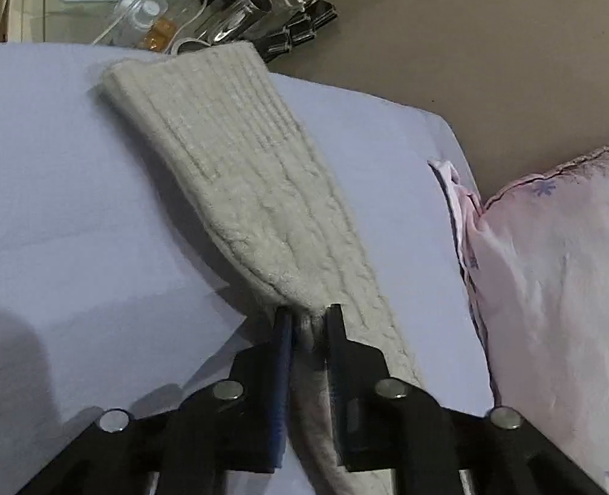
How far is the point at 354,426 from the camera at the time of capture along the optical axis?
7.3cm

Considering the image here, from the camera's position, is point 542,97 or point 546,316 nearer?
point 546,316

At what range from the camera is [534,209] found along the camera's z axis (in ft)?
0.89

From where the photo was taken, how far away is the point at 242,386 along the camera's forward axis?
0.08m

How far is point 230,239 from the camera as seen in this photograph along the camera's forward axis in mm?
114

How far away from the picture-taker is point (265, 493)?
0.365 ft

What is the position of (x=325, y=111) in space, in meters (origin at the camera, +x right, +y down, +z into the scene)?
(0.011, -0.072, 0.190)

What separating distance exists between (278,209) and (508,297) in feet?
0.66

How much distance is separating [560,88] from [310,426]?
42.9 cm

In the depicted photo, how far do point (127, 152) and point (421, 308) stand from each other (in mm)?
171

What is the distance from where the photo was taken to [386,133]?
237 millimetres

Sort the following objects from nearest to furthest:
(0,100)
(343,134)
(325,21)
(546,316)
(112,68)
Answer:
(0,100) → (112,68) → (343,134) → (546,316) → (325,21)

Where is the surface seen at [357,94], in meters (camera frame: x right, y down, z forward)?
(0.033, -0.097, 0.224)

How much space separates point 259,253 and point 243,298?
2.0cm

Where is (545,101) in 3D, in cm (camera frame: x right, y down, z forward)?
(27.7, -16.5, 34.3)

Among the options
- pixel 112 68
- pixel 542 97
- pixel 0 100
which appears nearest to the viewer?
pixel 0 100

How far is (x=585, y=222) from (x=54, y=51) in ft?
1.12

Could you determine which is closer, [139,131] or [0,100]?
[0,100]

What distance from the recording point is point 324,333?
0.12 meters

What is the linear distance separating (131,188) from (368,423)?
94 mm

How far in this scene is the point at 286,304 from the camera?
120 mm

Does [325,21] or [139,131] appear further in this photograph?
[325,21]

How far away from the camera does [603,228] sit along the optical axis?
228 mm
